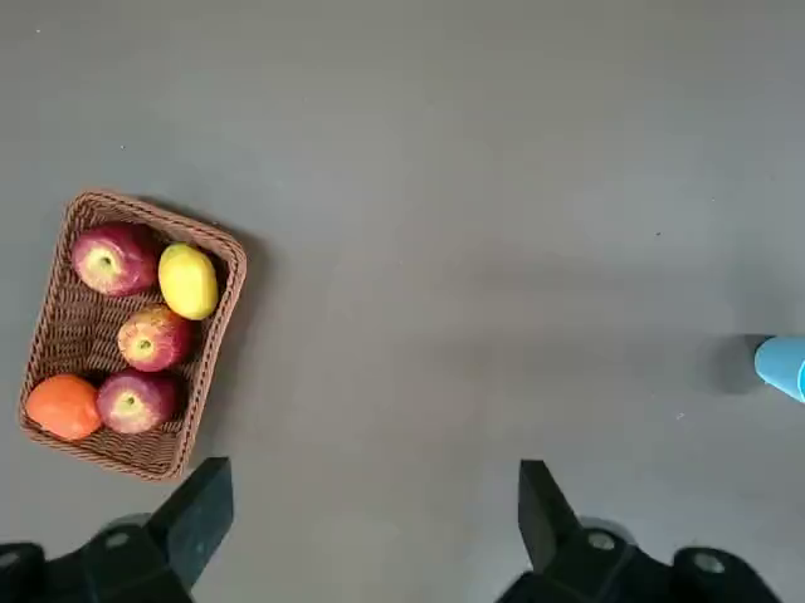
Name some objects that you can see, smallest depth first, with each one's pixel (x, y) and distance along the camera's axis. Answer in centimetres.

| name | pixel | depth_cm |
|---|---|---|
| red apple | [117, 259] | 49.3 |
| yellow lemon | [188, 283] | 50.9 |
| red apple | [154, 338] | 51.2 |
| orange fruit | [63, 405] | 51.8 |
| red apple | [131, 401] | 52.5 |
| brown wicker basket | [76, 328] | 55.3 |

